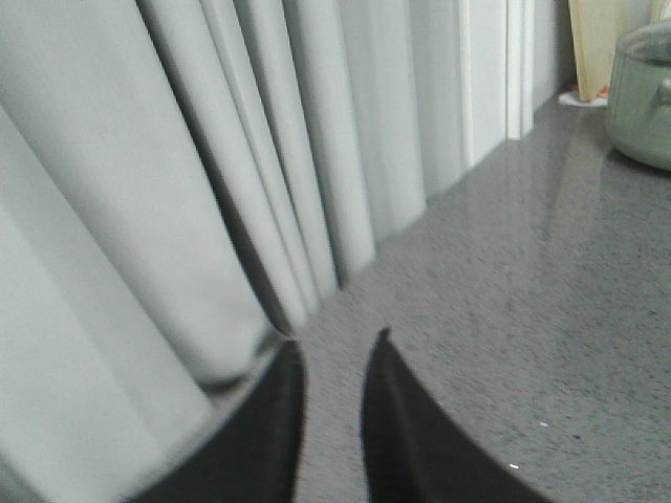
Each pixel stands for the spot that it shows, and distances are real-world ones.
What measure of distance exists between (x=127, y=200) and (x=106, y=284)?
2.67 inches

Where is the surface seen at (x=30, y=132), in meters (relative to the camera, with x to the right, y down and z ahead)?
(-0.188, -0.060, 0.321)

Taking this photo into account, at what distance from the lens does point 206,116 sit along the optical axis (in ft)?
1.310

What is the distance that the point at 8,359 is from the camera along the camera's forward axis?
0.983ft

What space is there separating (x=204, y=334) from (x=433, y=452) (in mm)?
412

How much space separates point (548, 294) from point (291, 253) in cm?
24.0

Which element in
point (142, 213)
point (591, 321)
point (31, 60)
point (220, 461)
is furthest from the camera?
point (591, 321)

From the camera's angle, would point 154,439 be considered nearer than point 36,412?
No

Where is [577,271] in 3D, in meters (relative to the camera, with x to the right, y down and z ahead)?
(0.230, 0.039, 0.498)

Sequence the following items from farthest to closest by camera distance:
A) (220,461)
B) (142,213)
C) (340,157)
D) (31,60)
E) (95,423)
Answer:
(340,157), (142,213), (95,423), (31,60), (220,461)

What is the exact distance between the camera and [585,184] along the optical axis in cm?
63.8

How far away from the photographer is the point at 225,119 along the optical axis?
0.403 metres

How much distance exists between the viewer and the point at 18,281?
0.287m

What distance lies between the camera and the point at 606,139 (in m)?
0.729

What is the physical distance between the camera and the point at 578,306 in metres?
0.456

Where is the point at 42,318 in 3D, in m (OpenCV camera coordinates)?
(-0.170, 0.051, 0.302)

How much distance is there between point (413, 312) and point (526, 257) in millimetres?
140

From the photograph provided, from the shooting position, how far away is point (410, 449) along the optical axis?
0.238 ft

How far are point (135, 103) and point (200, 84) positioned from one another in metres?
0.050

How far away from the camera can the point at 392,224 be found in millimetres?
654

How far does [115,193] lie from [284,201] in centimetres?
15.1

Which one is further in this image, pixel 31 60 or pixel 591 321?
pixel 591 321

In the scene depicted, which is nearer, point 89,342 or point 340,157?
point 89,342
